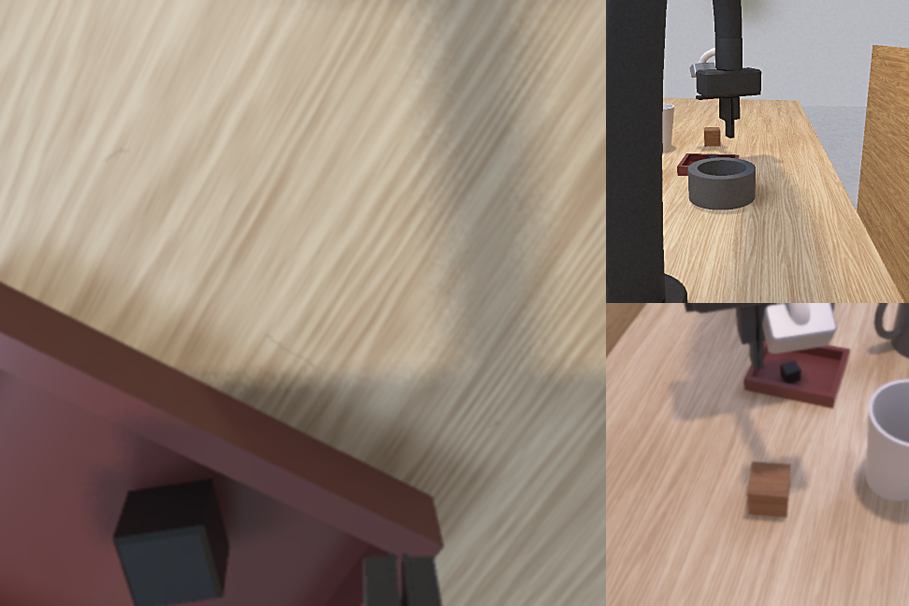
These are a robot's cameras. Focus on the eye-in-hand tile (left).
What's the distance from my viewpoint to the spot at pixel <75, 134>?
161 mm
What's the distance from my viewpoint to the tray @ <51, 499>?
187 mm
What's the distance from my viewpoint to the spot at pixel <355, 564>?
193 mm
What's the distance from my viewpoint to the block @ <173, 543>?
169 mm
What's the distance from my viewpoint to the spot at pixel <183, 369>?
179 mm
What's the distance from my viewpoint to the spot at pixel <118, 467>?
184 mm
